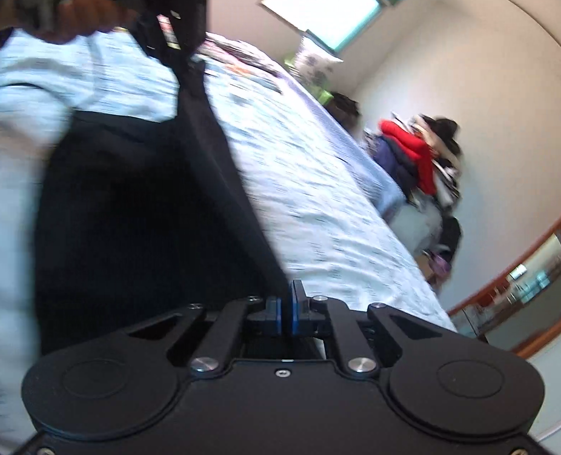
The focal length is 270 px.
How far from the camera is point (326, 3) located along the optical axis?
188.0 cm

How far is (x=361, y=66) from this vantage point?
2628mm

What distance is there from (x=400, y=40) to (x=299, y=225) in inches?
133.19

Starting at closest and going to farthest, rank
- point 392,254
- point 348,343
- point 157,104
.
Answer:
point 348,343 → point 157,104 → point 392,254

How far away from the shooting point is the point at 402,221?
188.3 cm

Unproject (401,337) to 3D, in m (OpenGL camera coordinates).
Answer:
(0.034, -0.031, -0.065)

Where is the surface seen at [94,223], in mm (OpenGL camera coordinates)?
(-156, 3, -183)

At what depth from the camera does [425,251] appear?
6.489ft

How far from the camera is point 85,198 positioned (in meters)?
0.19

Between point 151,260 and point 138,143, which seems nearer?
point 151,260

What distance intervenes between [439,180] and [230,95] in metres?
1.90

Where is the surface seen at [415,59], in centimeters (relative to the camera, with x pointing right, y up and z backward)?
(154.1, 193.9, -231.5)

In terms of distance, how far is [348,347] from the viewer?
0.06m

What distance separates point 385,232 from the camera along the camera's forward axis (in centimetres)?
65.3

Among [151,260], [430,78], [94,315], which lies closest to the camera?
[94,315]

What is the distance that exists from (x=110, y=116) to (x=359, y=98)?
3116 mm

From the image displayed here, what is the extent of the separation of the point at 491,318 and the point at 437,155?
291.3 centimetres

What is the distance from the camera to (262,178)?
0.42 m

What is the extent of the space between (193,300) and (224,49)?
1.33 metres

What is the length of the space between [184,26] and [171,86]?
29.7 centimetres

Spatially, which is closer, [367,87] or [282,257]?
[282,257]

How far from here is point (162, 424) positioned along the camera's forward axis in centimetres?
3.5

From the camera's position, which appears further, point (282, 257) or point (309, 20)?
point (309, 20)
